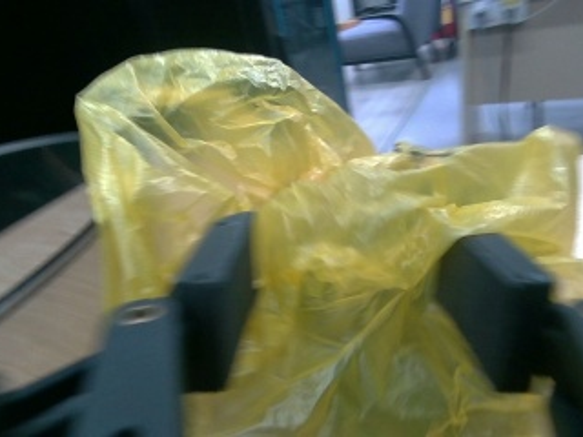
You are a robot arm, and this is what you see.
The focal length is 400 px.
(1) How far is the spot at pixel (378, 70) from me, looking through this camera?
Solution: approx. 11.3 feet
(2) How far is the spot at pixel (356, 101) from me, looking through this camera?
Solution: approx. 9.3 feet
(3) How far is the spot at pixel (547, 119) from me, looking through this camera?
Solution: approx. 6.0 feet
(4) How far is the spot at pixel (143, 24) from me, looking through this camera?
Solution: approx. 4.5 feet
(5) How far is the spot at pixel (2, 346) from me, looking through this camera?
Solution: approx. 1.1 feet
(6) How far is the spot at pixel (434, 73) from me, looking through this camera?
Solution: approx. 9.7 feet
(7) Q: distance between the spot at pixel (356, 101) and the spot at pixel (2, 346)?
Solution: approx. 9.0 feet
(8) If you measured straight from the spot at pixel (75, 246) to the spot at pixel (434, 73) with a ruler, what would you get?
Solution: approx. 10.0 feet
